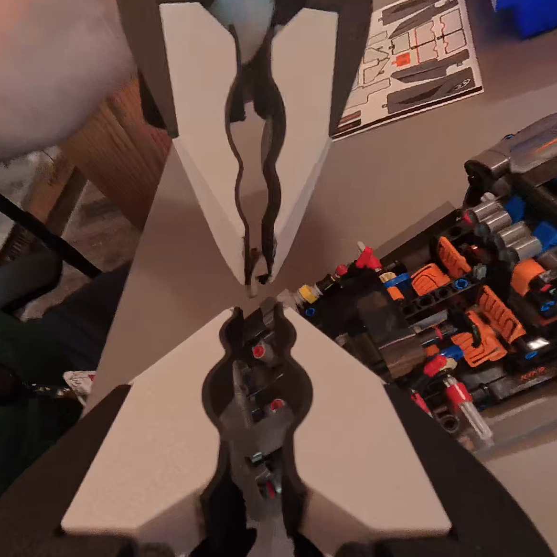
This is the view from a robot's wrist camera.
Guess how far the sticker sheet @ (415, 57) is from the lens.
From where the picture was taken, the sticker sheet @ (415, 57) is about 13.5 inches away.
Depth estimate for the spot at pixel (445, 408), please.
The estimated depth of the spot at pixel (445, 408) from the camera is 6.2 inches.
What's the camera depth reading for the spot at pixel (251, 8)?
Measured from the camera, the spot at pixel (251, 8) is 6.8 inches away.
